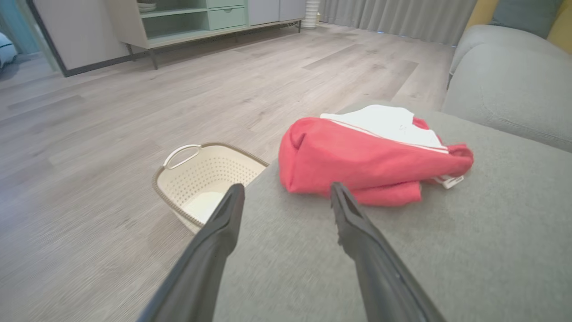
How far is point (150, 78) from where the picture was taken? 1386 mm
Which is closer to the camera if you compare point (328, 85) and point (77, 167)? point (77, 167)
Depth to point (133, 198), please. 670 mm
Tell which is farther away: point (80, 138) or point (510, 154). point (80, 138)
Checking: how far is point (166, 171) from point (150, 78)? 1152 mm
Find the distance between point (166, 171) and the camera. 573 mm
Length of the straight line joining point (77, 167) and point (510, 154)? 1153 mm
